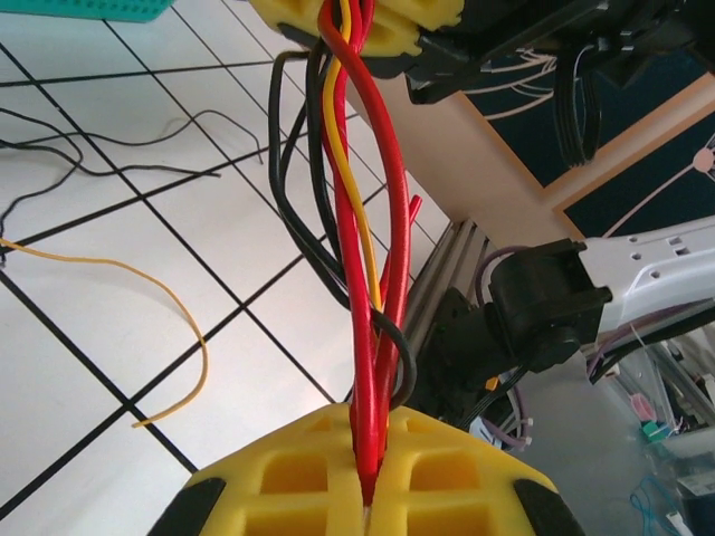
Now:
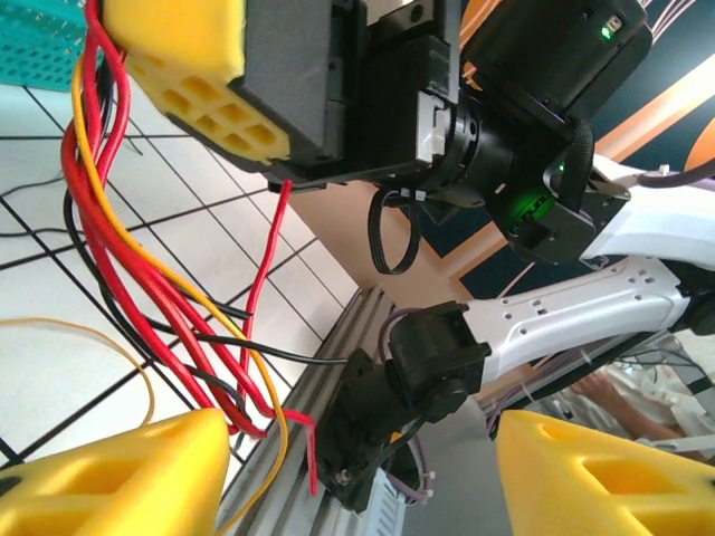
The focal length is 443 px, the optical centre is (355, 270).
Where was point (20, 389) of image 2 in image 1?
[125, 336]
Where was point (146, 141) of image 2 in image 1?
[226, 71]
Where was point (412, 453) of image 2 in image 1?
[509, 398]
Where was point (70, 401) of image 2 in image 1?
[171, 347]
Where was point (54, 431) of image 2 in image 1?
[159, 377]
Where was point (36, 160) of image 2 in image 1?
[121, 99]
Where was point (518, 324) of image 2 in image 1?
[649, 266]
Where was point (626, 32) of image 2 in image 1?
moved
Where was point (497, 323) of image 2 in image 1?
[622, 264]
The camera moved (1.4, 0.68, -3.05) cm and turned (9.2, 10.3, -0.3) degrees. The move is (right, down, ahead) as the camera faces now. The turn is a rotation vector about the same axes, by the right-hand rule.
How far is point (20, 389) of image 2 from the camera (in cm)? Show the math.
In image 1: (125, 336)
Lens distortion: small
Corrected for the turn = (125, 336) rotated by (-9.2, -10.3, 0.3) degrees = (-1, 423)
Shift in y = 423 - 389 = 34 px
Pixels from centre = 423 - 270 = 153 px
Depth = (focal length * move down - pixels from centre * move ahead) / shift = (443 * 0.68 - 153 * (-3.05)) / 34 = (301.24 - (-466.65)) / 34 = 767.89 / 34 = 22.6 cm
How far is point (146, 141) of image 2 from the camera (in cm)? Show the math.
In image 1: (226, 71)
Lens distortion: small
Corrected for the turn = (226, 71) rotated by (-9.2, -10.3, 0.3) degrees = (145, 140)
Shift in x = 145 - 146 = -1 px, too small to triangulate
Estimated depth: about 47.5 cm
